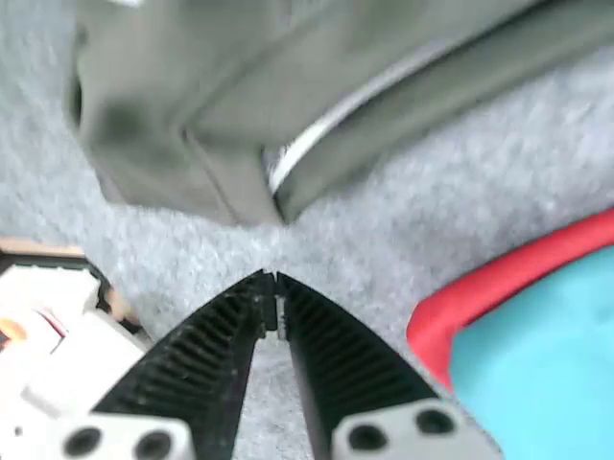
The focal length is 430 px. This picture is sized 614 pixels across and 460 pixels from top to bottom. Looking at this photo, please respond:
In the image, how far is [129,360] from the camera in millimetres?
220

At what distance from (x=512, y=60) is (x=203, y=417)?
12.2 cm

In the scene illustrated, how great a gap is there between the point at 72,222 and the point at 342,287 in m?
0.128

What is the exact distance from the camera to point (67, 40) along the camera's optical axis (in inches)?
5.97

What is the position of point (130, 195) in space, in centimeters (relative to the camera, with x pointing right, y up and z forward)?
(-6.8, 1.1, 17.5)

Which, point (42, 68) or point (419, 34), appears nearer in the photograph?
point (419, 34)

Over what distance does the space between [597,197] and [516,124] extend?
0.039m

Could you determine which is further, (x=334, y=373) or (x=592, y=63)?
(x=592, y=63)

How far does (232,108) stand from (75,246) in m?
0.118

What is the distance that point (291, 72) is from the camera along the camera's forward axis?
0.451ft

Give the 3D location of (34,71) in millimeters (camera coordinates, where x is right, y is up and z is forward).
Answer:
(-99, 56, 161)

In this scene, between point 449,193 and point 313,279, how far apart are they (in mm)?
70

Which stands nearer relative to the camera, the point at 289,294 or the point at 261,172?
the point at 289,294

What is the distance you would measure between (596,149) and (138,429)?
5.79 inches

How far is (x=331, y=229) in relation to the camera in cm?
17.3

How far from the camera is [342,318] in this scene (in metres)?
0.110

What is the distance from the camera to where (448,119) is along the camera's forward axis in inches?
5.50

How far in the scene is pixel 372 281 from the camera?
0.184m

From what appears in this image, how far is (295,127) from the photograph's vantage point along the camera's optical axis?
14.8cm

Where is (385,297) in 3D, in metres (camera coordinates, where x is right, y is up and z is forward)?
(0.036, -0.032, 0.188)

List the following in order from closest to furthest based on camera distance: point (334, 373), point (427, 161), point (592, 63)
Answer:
point (334, 373)
point (592, 63)
point (427, 161)

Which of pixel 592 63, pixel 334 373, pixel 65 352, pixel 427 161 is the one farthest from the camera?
pixel 65 352

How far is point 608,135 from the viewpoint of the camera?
0.133m
